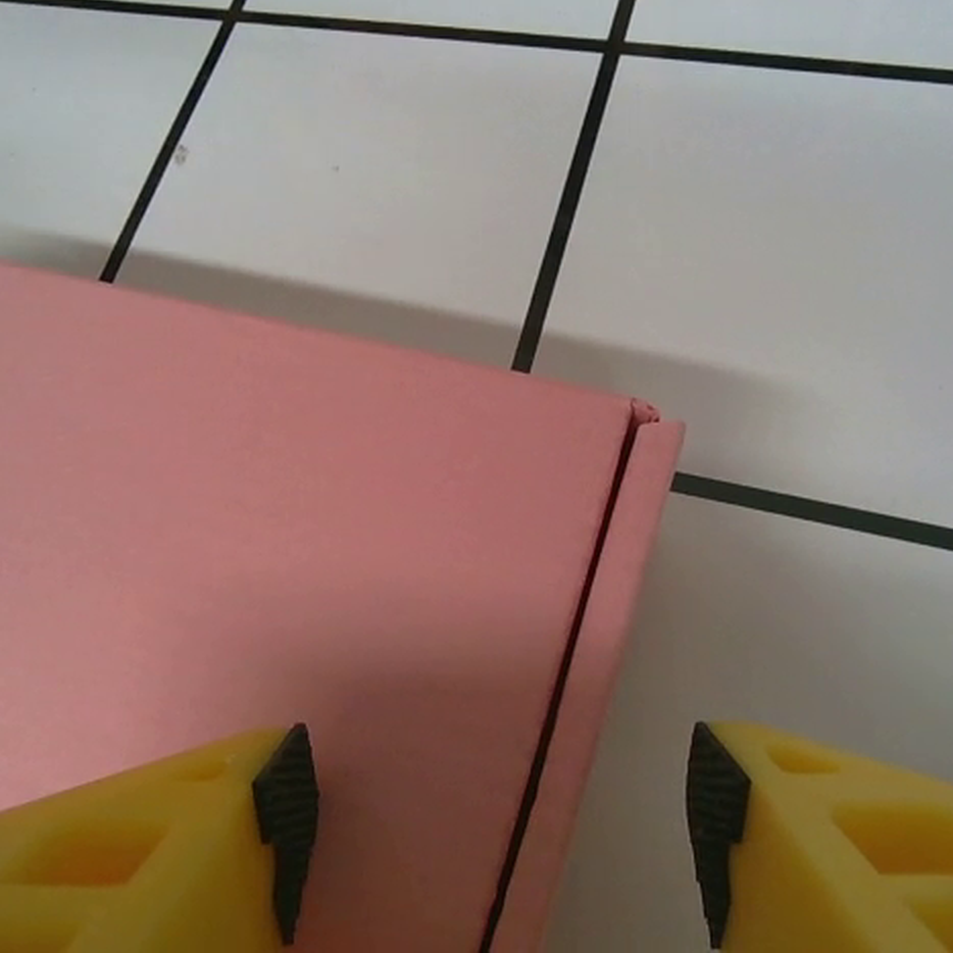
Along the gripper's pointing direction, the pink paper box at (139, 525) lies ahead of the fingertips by 3.2 cm.
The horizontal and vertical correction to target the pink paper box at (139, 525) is 5.1 cm to the left and 1.4 cm up.
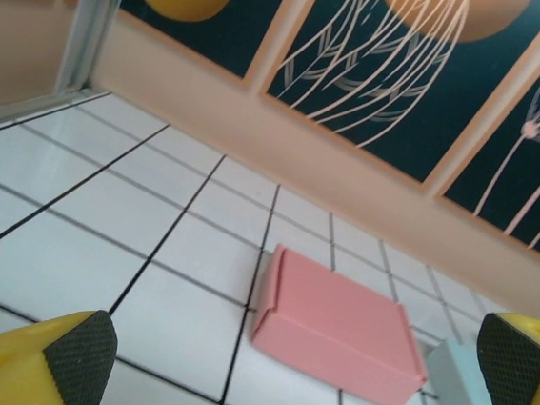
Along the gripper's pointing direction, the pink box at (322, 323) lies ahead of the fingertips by 16.8 cm.
